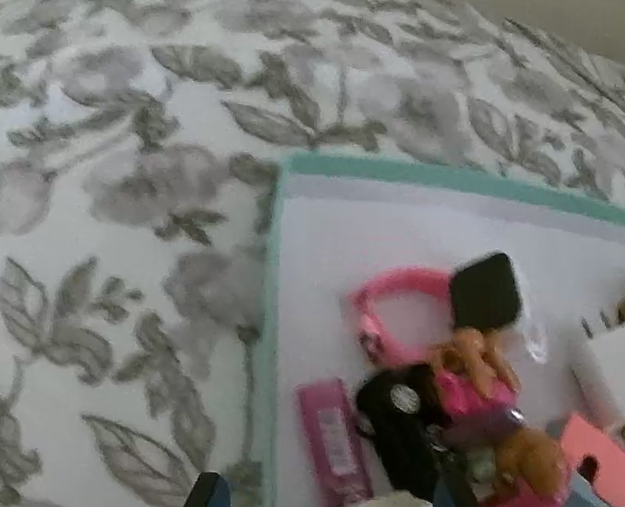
What's the depth of the spot at pixel (504, 321) in this frame? (in cm)
approx. 17.1 cm
What's the z-distance of the spot at pixel (66, 212) from the camera? (in cm)
approx. 23.0 cm
Give me the depth of the spot at pixel (524, 203). (in cm)
approx. 24.4 cm
Quick one: depth of the spot at pixel (607, 41)? (in cm)
approx. 43.1 cm
Find the distance between the spot at pixel (233, 485) and the spot at pixel (524, 203). (in cm)
approx. 20.7 cm
